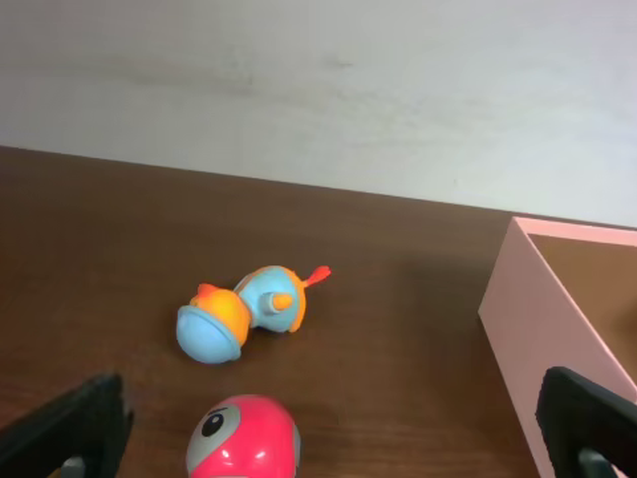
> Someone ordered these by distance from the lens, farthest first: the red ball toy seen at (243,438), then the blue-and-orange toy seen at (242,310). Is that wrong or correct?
wrong
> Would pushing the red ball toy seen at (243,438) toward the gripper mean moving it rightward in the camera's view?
yes
